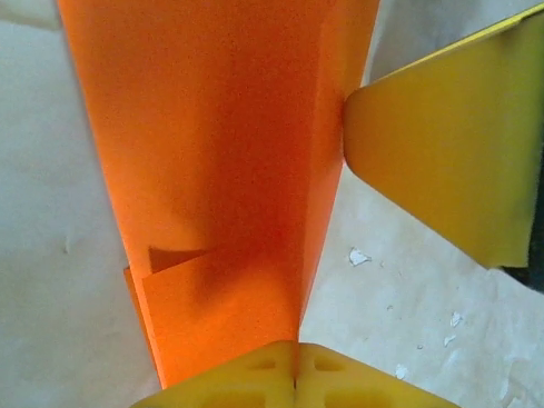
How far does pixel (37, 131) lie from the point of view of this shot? about 8.0 centimeters
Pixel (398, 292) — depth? about 16.2 centimeters
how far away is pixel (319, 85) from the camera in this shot about 11.4 centimeters
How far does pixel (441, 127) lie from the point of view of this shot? about 6.3 centimeters
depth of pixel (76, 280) about 8.5 centimeters
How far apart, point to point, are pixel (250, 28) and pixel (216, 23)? about 0.9 centimeters
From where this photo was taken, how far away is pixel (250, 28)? about 10.4 centimeters
